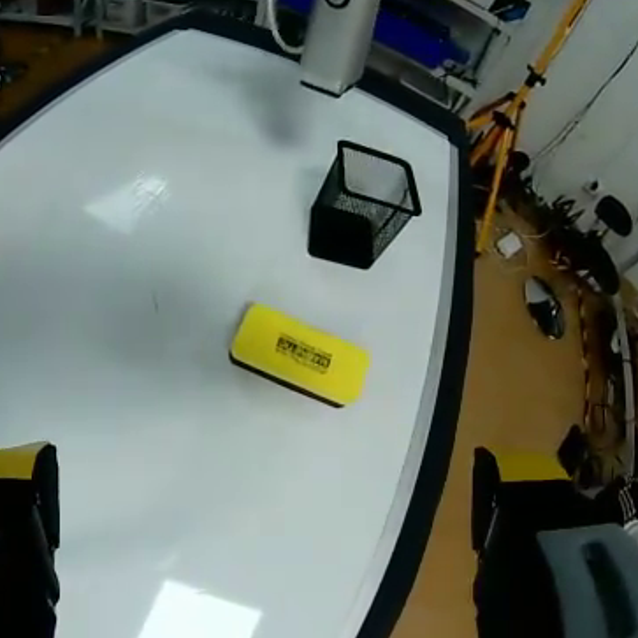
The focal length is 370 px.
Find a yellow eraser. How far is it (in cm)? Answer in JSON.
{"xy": [275, 345], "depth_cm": 29.1}
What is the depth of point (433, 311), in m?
0.374
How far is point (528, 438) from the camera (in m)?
1.205
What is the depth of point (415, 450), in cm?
29.3
